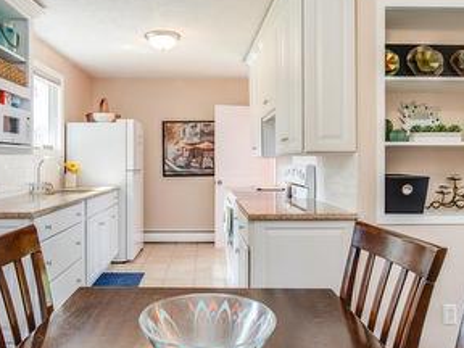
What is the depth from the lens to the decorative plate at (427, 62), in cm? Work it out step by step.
Opposite edges: (406, 60), (444, 60)
Actual span parallel to the image plane ~ 22.9 cm
Apparent span = 444 - 406 = 38 px
Focal length ~ 410 px
Distance = focal length * actual span / apparent span = 410 * 22.9 / 38 = 247.1 cm
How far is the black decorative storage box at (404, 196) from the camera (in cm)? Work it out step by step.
Opposite edges: (384, 193), (427, 193)
Actual span parallel to the image plane ~ 24.0 cm
Apparent span = 427 - 384 = 43 px
Distance = focal length * actual span / apparent span = 410 * 24.0 / 43 = 228.8 cm
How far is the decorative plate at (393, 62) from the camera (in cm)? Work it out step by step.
Opposite edges: (391, 50), (391, 75)
Actual span parallel to the image plane ~ 14.9 cm
Apparent span = 75 - 50 = 25 px
Distance = focal length * actual span / apparent span = 410 * 14.9 / 25 = 244.4 cm
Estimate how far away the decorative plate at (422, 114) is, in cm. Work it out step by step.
Opposite edges: (398, 116), (440, 116)
Actual span parallel to the image plane ~ 25.6 cm
Apparent span = 440 - 398 = 42 px
Distance = focal length * actual span / apparent span = 410 * 25.6 / 42 = 249.9 cm
